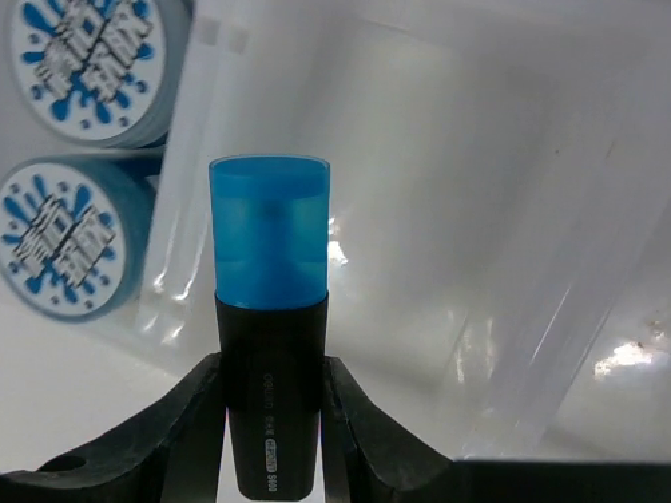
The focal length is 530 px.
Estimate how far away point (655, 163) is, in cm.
13.5
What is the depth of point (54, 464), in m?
0.075
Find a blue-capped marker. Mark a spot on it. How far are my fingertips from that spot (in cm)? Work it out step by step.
Where the fingertips would meet: at (273, 368), depth ~ 14.9 cm
Blue-capped marker: at (269, 198), depth ~ 11.0 cm
Ahead = object depth - fingertip depth = 11.0 - 14.9 = -3.9 cm
Right of the fingertips ~ 0.1 cm
Down from the fingertips ~ -4.1 cm
Total distance = sqrt(ahead**2 + right**2 + down**2) = sqrt((-3.9)**2 + 0.1**2 + (-4.1)**2) = 5.7 cm
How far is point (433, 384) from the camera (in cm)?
24.8
